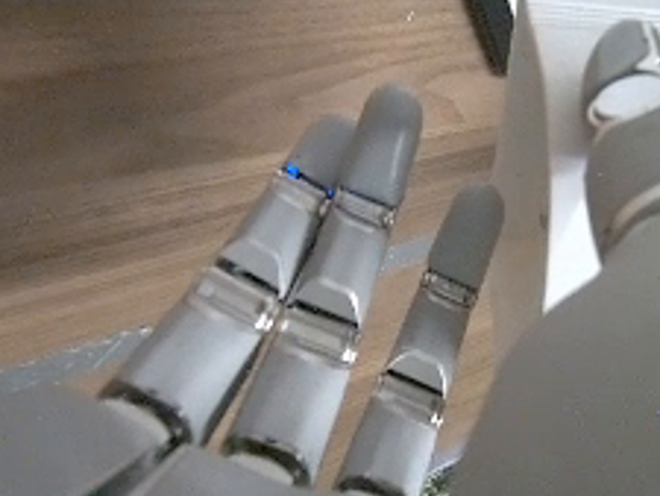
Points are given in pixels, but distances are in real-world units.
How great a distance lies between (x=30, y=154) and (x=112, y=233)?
0.043 m

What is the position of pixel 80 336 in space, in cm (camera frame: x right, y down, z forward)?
(-10.3, 3.7, 29.3)

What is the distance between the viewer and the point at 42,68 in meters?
0.228

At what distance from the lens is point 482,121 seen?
14.16 inches

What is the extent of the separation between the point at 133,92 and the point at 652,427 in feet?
0.735

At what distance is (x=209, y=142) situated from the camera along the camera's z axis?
27.6 centimetres

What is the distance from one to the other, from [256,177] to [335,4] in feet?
0.240

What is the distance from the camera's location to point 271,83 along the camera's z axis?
276 millimetres

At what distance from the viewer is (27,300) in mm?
270

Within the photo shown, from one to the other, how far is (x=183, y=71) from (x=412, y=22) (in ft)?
0.340

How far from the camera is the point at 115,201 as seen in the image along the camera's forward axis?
267 millimetres

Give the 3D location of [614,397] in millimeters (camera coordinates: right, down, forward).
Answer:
(27, 13, 58)

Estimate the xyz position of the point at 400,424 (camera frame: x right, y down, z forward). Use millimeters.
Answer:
(14, 32, 123)

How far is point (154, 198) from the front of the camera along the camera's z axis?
0.275m

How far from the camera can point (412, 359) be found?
133 millimetres

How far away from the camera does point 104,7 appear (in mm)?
229
